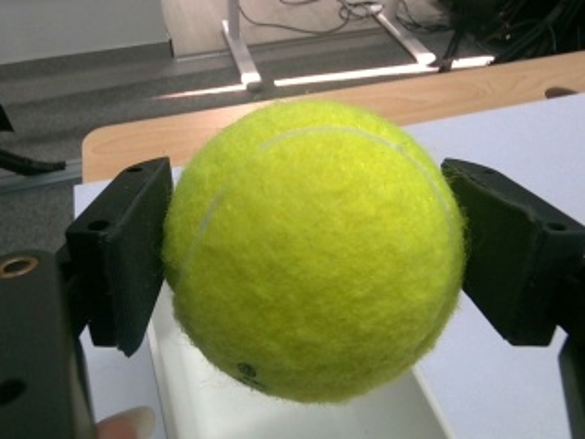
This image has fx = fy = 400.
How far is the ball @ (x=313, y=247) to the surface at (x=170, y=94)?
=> Approximately 160.6 centimeters
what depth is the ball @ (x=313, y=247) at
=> Approximately 5.6 centimeters
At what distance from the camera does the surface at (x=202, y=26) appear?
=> Approximately 184.9 centimeters
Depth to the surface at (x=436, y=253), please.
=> Approximately 6.3 centimeters
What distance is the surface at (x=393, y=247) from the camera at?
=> Approximately 5.8 centimeters
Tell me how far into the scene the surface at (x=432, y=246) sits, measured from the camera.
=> Approximately 6.2 centimeters
